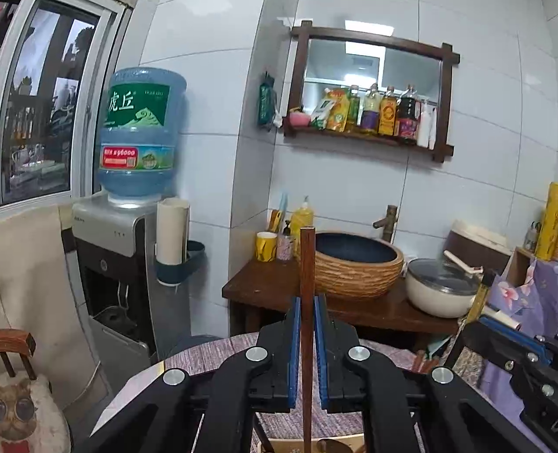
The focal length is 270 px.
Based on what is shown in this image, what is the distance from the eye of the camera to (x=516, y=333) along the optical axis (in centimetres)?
9.8

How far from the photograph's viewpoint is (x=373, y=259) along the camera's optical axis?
988 millimetres

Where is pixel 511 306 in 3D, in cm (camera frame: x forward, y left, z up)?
(58.9, -73.7, -25.5)

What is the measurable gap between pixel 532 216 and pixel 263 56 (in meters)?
1.424

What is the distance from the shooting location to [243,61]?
72.4 cm

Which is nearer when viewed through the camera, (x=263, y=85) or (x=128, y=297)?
(x=128, y=297)

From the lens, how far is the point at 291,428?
354mm

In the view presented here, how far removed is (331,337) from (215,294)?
0.896 meters

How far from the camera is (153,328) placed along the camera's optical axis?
0.734 m

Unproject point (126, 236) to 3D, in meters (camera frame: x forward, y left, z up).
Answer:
(0.615, 0.396, -0.023)

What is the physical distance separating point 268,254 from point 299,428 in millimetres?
761

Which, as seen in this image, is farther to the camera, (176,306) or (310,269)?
(176,306)

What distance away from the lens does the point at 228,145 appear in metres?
0.794

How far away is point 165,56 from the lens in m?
0.780

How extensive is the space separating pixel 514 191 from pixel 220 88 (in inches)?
52.38

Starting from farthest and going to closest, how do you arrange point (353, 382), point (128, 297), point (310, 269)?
point (128, 297), point (310, 269), point (353, 382)

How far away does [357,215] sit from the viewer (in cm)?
112.6
